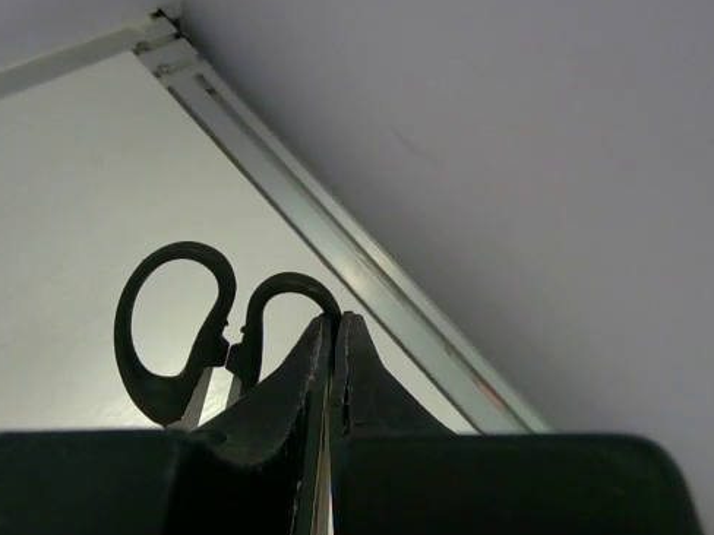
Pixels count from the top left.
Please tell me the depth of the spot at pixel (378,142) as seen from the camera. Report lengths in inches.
15.9 in from the camera.
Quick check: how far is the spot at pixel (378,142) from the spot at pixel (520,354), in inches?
About 7.0 in, straight-line.
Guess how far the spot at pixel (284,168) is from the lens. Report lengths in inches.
17.7 in, roughly.
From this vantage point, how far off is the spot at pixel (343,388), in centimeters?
It's roughly 9.7 cm from the lens.
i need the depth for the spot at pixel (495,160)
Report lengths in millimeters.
Estimated at 337 mm.
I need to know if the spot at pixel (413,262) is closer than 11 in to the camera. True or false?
false
